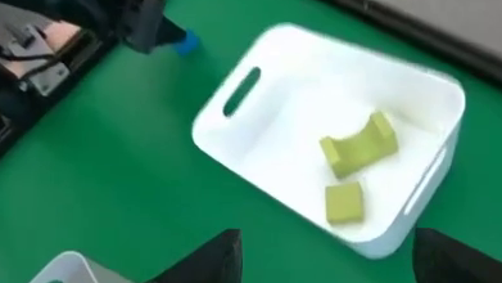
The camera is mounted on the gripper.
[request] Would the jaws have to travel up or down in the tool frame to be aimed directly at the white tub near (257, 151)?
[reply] You'd move down.
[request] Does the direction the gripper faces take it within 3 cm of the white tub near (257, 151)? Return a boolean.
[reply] false
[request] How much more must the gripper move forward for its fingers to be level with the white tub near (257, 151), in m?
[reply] 0.297 m from the fingertips.
